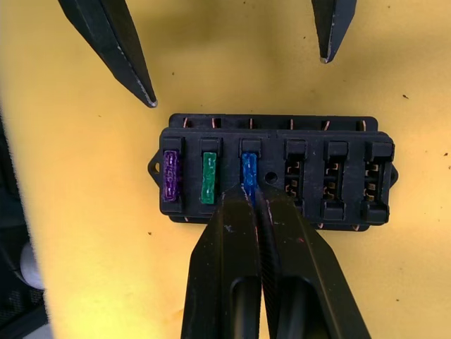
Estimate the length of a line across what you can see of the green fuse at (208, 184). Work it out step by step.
Actual span: about 2.1 cm
Endpoints: (207, 204), (210, 152)
Span in pixels = sqrt((210 - 207)^2 + (204 - 152)^2) = 52 px
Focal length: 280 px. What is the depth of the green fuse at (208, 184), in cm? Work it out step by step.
Depth = focal length * actual span / span in pixels = 280 * 2.1 / 52 = 11.3 cm
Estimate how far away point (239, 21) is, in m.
0.124
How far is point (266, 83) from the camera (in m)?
0.125
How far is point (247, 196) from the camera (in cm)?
9.2
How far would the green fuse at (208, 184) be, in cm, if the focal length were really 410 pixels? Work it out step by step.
Depth = focal length * actual span / span in pixels = 410 * 2.1 / 52 = 16.6 cm
